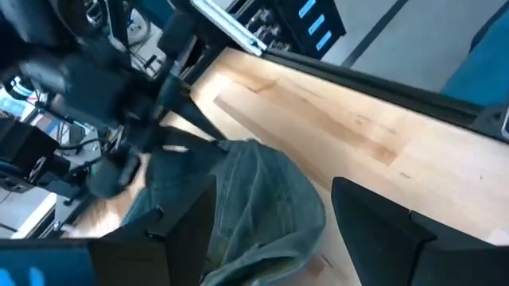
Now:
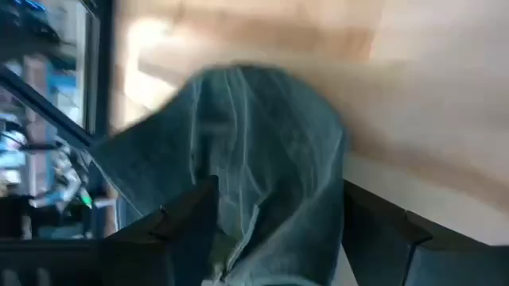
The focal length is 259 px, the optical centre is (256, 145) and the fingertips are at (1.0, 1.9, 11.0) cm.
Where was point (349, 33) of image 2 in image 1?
[382, 149]
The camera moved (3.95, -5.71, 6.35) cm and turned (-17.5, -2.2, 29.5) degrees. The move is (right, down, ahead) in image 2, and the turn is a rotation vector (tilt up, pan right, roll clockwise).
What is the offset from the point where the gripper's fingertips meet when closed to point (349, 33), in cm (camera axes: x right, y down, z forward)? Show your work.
Match in image 1: (382, 149)
Lens distortion: small
Corrected for the turn = (382, 149) rotated by (17.5, 2.2, -29.5) degrees = (368, -3)
Disparity in y = -3 − 33 = -36 px
Pixels from centre = -3 − 145 = -148 px
Depth = (focal length × move down − pixels from centre × move ahead) ÷ disparity = (259 × (-5.71) − (-148) × 6.35) ÷ (-36) = (-1478.89 − (-939.8)) ÷ (-36) = -539.09 ÷ (-36) = 15.0 cm
Right of the camera = (x − centre x) × depth ÷ focal length = (349 − 256) × 15.0 ÷ 259 = 5.4 cm
Down from the camera = (y − centre y) × depth ÷ focal length = (33 − 145) × 15.0 ÷ 259 = -6.5 cm
From the fingertips = (right, down, depth) − fingertips = (5.4, -6.5, 15.0) − (1.0, 1.9, 11.0) = (4.4, -8.4, 4.0) cm
Between the fingers? no
